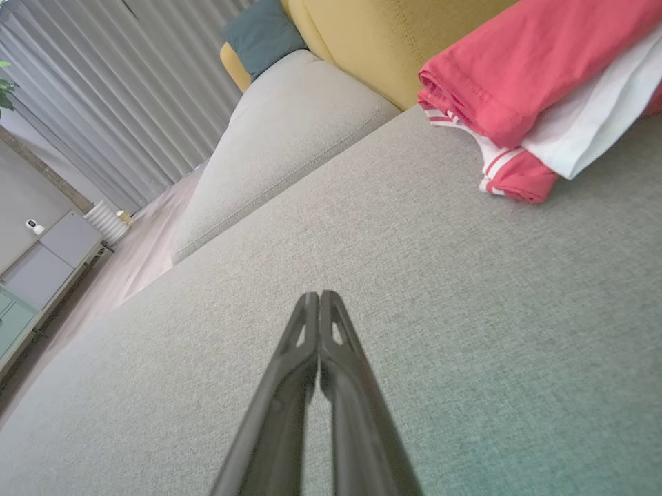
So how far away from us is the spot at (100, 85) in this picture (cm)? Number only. 321.0
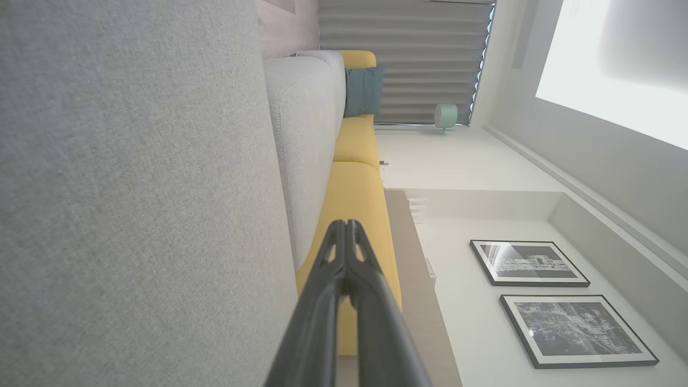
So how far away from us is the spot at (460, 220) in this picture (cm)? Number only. 225.7
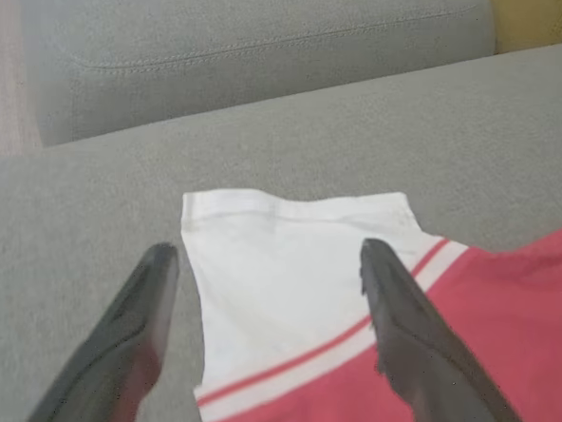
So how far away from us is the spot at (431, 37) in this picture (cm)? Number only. 55.3
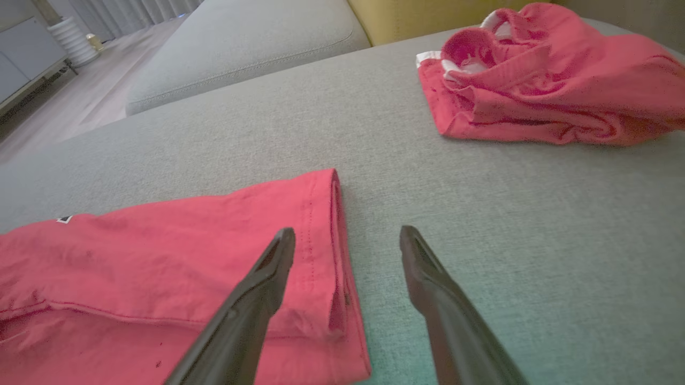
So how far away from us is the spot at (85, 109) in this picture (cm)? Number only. 162.2
